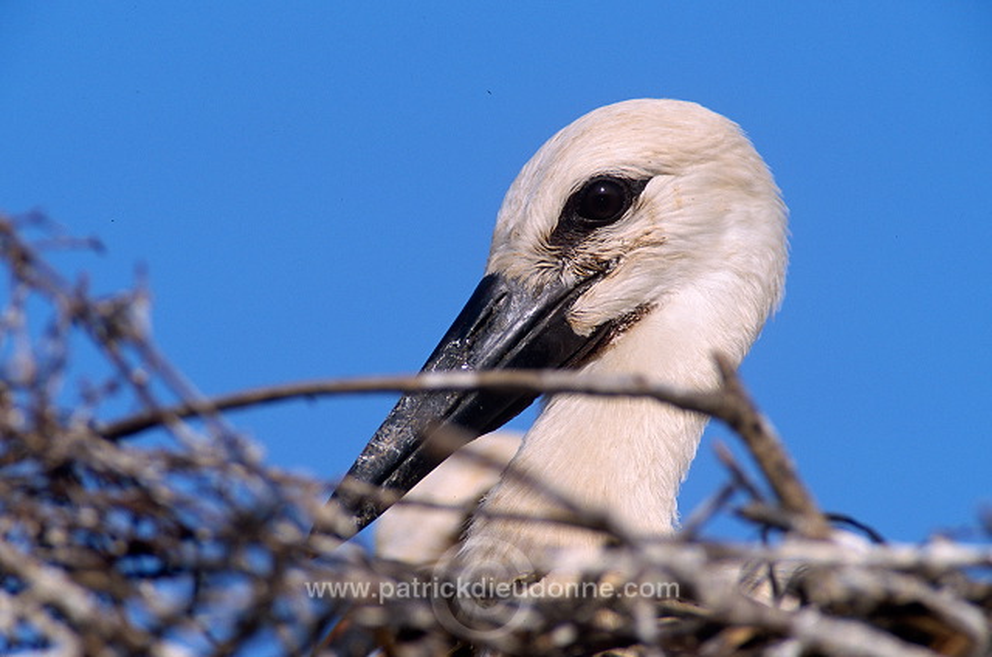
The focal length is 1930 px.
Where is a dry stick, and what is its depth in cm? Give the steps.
Location: (544, 380)
Edges: (98, 429), (780, 442)
Span in pixels = √((780 − 98)² + (442 − 429)²) = 682 px
Physical span ≈ 25.0 cm
Depth = focal length × physical span / span in pixels = 1930 × 25.0 / 682 = 70.7 cm
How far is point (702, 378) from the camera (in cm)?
101.3
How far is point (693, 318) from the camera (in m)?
1.038
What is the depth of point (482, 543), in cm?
94.9
